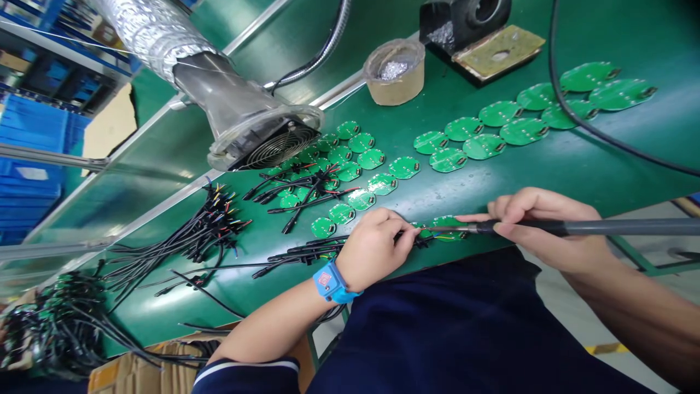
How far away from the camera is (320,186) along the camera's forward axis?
282 mm

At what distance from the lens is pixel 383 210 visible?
0.210 metres

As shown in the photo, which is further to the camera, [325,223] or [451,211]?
[325,223]

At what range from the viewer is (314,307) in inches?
7.56

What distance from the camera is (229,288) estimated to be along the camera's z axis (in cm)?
34.9

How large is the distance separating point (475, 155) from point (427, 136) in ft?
0.241

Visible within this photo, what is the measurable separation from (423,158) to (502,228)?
0.492ft

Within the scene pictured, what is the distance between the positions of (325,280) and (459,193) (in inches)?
8.40

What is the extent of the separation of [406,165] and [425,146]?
42mm

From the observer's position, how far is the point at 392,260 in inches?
7.15

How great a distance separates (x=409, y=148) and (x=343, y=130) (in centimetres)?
12.6

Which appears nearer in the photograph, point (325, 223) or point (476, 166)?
point (476, 166)

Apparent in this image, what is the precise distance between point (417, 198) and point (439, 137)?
4.66 inches

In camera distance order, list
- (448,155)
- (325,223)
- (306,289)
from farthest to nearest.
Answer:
(325,223), (448,155), (306,289)

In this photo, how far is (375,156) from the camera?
0.273 m

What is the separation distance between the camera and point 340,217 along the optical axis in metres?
0.278

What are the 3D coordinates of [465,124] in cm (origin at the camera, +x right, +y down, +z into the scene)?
(15.1, -13.6, 23.2)

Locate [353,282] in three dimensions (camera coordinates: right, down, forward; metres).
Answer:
(0.001, 0.109, 0.174)

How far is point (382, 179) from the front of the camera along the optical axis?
0.263 meters

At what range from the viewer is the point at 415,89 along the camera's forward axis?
255 millimetres

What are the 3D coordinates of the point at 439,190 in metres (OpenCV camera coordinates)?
(0.118, -0.018, 0.235)

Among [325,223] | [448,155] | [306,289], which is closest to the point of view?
[306,289]
